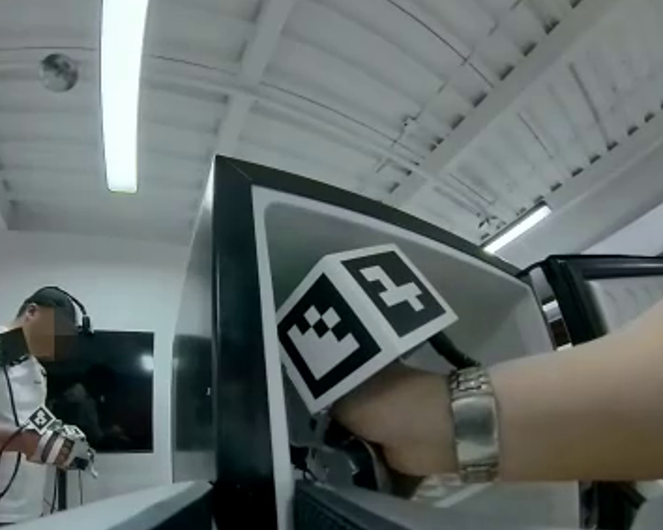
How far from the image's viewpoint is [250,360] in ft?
0.339

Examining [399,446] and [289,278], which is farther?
[289,278]

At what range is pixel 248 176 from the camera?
0.168m

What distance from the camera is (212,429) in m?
0.084

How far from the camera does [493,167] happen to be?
2.519m

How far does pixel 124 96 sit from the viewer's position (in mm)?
1083

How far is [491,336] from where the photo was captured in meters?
0.377

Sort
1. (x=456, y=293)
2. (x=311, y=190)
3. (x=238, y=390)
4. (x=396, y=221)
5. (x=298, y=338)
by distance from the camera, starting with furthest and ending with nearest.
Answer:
(x=456, y=293)
(x=396, y=221)
(x=311, y=190)
(x=298, y=338)
(x=238, y=390)

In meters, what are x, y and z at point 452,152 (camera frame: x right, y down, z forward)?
(0.918, -0.859, 2.192)

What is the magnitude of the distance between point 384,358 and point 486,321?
0.311m

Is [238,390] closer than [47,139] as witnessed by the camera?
Yes

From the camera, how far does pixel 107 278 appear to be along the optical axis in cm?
187.1

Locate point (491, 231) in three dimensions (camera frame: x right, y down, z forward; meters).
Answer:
(1.687, -0.403, 3.033)

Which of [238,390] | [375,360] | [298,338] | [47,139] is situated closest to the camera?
[238,390]

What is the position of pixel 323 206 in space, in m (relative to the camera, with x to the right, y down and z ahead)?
(-0.005, -0.037, 0.189)

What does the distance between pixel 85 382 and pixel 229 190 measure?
1.884m

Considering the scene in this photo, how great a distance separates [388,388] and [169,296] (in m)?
2.373

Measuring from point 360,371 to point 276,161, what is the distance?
2.185 metres

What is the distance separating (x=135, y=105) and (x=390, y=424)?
1.638m

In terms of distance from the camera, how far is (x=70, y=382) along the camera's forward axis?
1.124 meters

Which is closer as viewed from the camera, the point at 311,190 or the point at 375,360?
the point at 375,360

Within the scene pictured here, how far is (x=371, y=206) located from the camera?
221mm

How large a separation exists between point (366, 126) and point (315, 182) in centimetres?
207.1
